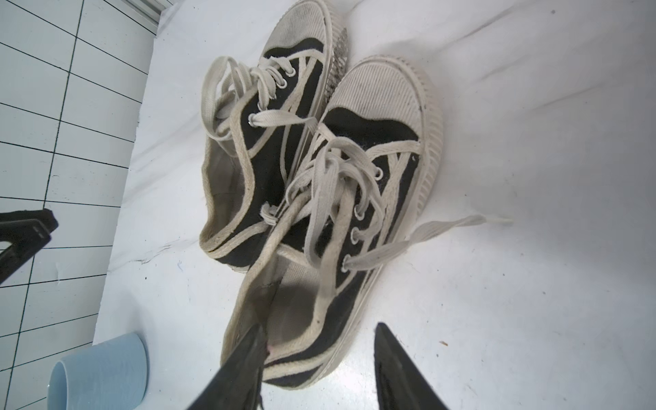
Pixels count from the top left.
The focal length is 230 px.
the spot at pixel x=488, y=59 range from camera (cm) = 16.0
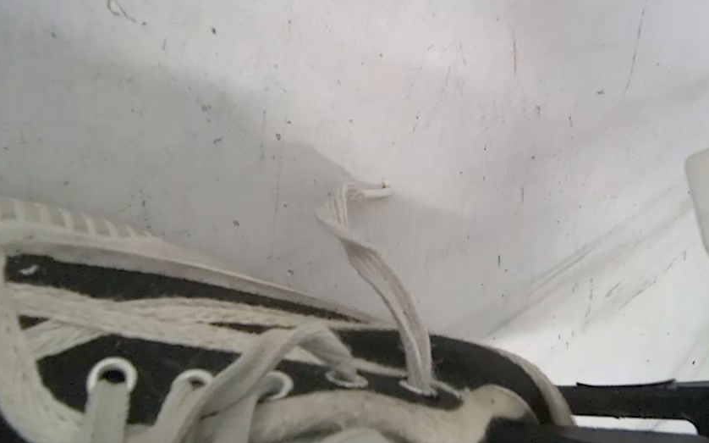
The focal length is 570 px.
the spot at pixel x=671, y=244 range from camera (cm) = 36.3
